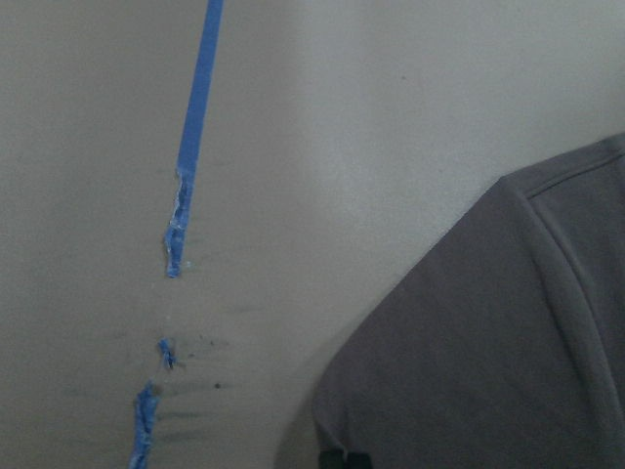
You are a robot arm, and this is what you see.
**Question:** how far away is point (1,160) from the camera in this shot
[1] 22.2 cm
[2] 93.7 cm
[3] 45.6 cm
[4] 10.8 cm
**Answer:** 1

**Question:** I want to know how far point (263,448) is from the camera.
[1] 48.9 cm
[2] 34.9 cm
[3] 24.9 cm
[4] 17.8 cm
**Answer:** 4

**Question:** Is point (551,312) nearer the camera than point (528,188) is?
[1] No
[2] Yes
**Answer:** 2

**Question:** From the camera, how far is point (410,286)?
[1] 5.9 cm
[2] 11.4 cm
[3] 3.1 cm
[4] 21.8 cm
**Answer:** 4

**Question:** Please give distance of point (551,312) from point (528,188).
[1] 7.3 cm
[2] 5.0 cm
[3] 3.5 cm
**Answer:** 1

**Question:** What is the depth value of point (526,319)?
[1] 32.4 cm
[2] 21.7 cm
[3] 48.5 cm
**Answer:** 2

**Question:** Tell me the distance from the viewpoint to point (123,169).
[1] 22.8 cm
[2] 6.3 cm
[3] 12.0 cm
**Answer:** 1

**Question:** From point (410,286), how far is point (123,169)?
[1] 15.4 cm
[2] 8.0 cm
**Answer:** 1

